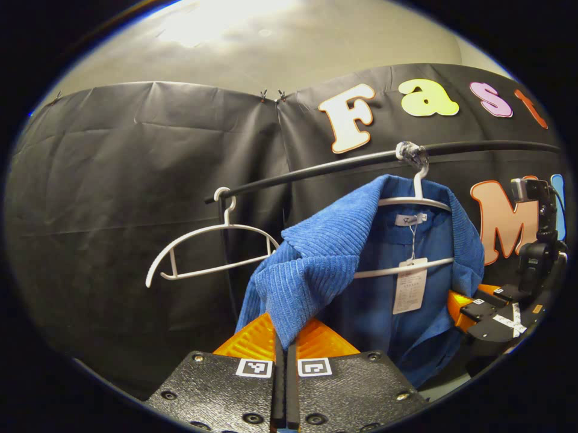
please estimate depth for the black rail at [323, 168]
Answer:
27.2 cm
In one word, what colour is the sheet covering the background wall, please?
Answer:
Black
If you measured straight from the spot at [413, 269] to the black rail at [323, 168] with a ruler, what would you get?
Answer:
20.2 cm
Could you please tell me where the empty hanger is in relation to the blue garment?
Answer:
To the left of it
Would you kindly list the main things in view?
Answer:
Garment with a tag, hangers, rail, colourful letters, robot grippers
